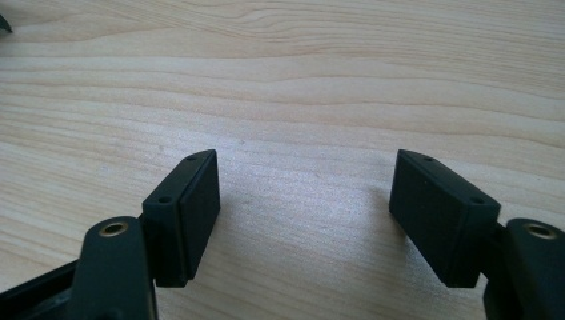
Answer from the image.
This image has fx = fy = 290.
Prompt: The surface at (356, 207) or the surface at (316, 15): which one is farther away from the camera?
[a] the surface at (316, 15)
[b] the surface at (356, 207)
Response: a

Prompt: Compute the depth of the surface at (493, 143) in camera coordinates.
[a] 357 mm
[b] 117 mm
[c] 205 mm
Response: b

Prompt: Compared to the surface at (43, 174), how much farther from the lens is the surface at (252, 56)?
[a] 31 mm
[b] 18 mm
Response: a

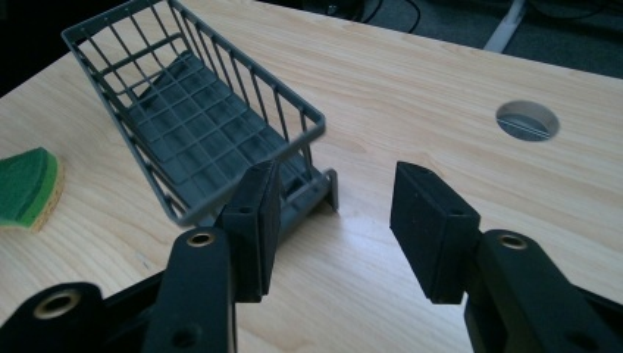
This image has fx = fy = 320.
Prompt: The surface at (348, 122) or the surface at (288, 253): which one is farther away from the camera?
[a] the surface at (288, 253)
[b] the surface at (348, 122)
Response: b

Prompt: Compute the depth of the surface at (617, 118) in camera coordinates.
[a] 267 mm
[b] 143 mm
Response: a

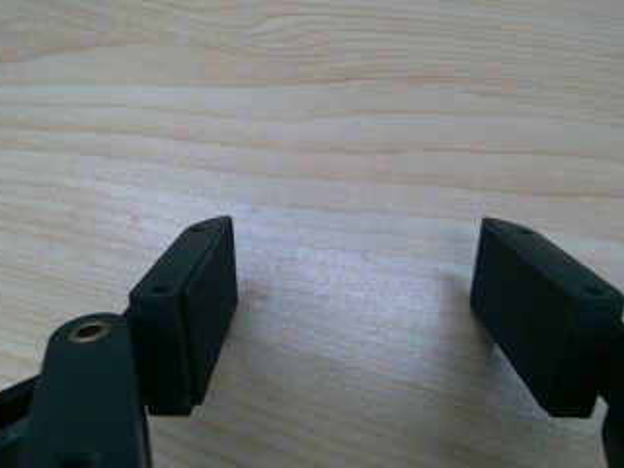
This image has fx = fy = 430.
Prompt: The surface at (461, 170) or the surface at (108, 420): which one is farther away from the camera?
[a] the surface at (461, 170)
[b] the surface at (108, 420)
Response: a

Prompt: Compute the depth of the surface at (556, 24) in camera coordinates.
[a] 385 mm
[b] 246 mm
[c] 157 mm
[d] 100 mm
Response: c

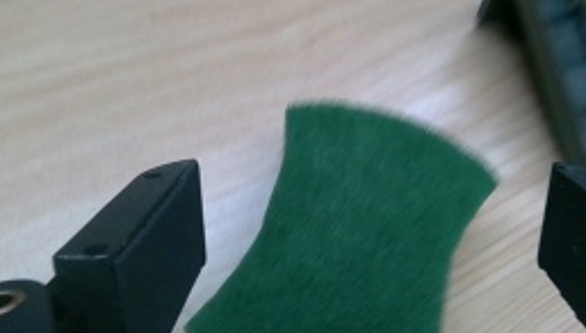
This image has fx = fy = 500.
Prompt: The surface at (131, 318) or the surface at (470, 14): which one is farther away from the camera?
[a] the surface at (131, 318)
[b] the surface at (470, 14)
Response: b

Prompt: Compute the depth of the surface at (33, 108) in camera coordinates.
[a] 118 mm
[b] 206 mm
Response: b

